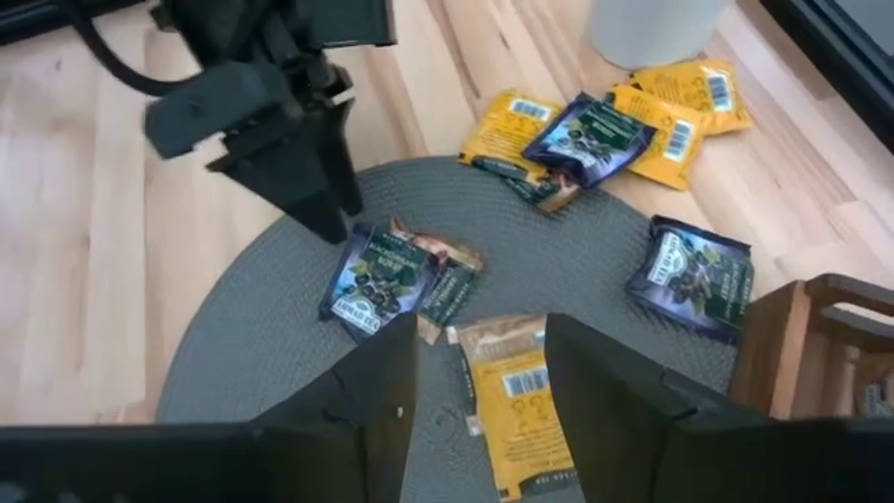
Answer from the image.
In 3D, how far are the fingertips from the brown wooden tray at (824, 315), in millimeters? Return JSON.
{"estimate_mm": 224}
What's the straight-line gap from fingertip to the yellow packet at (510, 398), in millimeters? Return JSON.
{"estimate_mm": 164}
